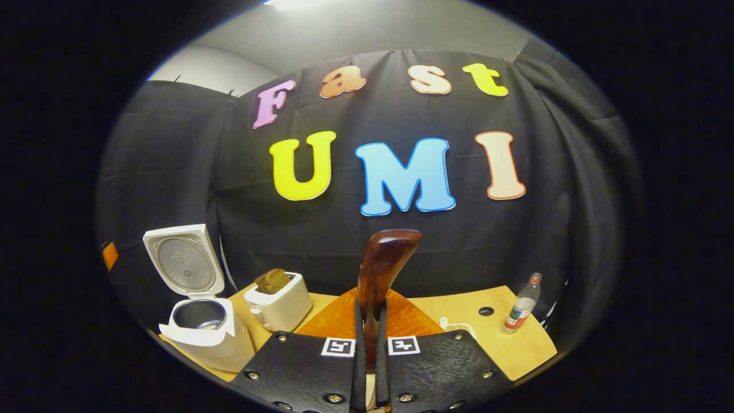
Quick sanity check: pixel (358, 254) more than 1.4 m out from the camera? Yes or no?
no
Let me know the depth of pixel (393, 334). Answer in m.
0.075
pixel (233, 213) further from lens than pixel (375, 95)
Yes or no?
yes
